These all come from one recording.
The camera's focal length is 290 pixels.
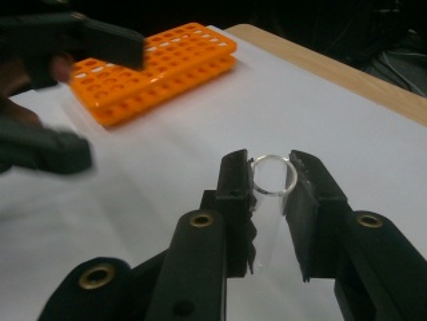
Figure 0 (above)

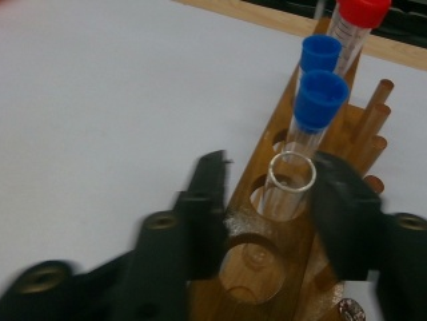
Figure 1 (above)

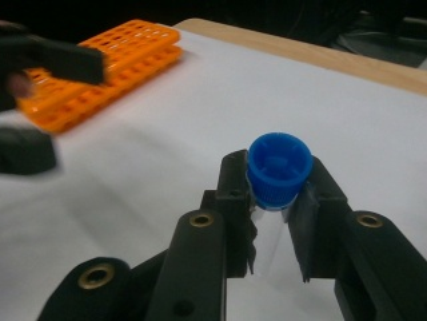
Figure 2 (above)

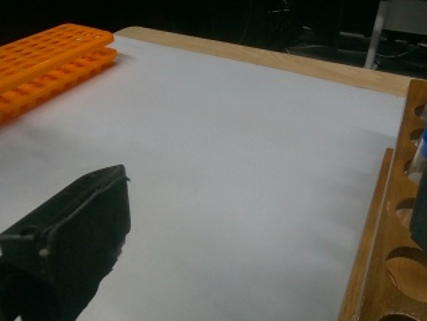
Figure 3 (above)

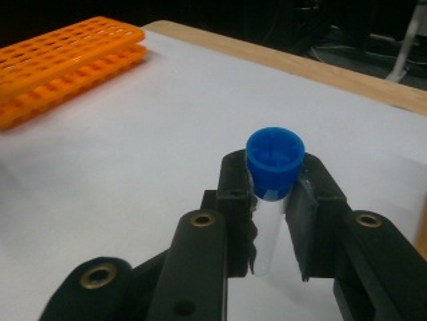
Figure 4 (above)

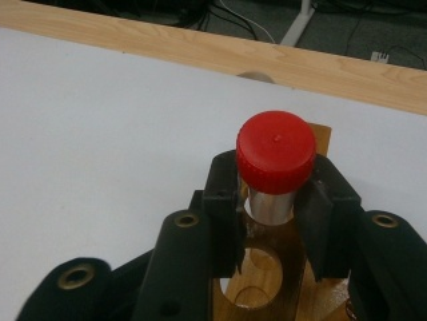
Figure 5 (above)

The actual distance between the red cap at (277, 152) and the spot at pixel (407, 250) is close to 3.7 centimeters.
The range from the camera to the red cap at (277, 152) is 7.6 centimeters.
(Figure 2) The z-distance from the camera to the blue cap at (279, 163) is 8.6 centimeters.
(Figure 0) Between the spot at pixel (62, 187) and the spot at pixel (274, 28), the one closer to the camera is the spot at pixel (62, 187).
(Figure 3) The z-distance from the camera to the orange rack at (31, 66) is 40.5 centimeters.
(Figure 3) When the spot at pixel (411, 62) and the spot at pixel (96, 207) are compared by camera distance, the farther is the spot at pixel (411, 62).
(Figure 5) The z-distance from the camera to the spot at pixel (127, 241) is 20.3 centimeters.
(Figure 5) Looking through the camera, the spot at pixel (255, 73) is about 32.7 centimeters away.
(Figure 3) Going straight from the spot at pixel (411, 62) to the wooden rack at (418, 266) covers 195.7 centimeters.
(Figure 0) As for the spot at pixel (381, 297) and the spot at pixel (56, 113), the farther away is the spot at pixel (56, 113).
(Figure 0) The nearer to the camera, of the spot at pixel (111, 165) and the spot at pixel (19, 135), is the spot at pixel (19, 135).
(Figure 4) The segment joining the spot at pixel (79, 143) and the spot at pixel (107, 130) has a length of 3.4 centimeters.
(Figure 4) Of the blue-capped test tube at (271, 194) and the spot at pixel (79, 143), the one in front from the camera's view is the blue-capped test tube at (271, 194).
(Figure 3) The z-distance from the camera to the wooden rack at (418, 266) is 10.9 centimeters.
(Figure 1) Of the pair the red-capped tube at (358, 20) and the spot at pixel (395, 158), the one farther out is the spot at pixel (395, 158).
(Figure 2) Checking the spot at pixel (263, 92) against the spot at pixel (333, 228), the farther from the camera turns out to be the spot at pixel (263, 92).
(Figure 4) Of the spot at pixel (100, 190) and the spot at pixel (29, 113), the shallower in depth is the spot at pixel (100, 190).
